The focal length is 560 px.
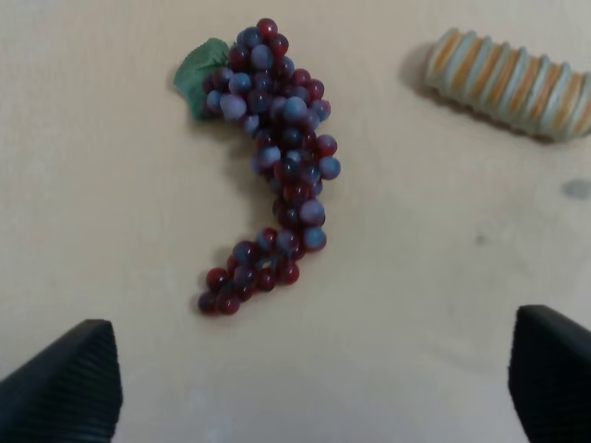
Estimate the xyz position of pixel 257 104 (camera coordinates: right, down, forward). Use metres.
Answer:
(-0.031, -0.090, 0.428)

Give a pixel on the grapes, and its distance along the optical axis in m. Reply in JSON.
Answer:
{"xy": [274, 166], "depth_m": 0.419}

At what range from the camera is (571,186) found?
458 millimetres

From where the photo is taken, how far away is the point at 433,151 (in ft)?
1.55

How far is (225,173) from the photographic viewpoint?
471mm

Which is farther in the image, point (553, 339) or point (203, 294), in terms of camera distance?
point (203, 294)

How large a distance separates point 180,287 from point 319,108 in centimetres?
17.7

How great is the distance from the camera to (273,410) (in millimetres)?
407

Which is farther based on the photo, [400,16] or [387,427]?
[400,16]

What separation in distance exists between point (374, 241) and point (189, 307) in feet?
0.50

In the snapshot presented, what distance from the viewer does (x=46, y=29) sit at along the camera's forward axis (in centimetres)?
52.2

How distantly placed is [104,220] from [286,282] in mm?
159

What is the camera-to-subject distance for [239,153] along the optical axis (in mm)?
476

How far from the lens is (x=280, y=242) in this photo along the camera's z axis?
41.2 centimetres

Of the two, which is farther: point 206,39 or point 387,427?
point 206,39

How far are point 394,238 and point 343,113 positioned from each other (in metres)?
0.12

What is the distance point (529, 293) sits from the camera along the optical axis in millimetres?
430

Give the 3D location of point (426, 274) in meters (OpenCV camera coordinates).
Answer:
(0.099, 0.040, 0.437)
